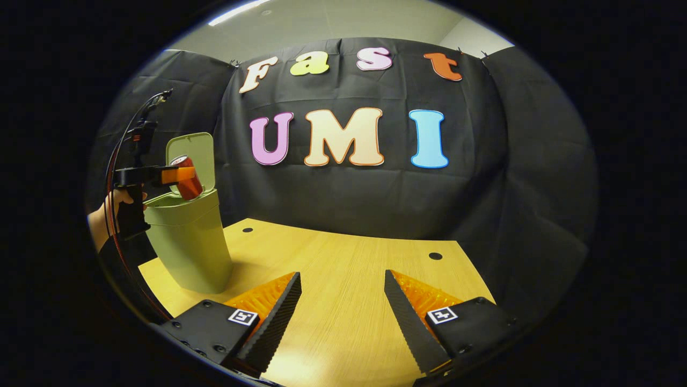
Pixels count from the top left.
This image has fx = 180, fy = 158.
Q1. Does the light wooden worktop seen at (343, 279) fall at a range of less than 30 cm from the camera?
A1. No.

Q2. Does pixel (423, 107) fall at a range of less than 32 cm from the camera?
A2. No.

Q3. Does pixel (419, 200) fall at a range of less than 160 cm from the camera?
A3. Yes.

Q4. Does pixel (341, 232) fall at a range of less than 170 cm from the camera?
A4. Yes.

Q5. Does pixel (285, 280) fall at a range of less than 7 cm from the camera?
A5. No.

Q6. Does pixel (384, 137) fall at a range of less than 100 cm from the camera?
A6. Yes.

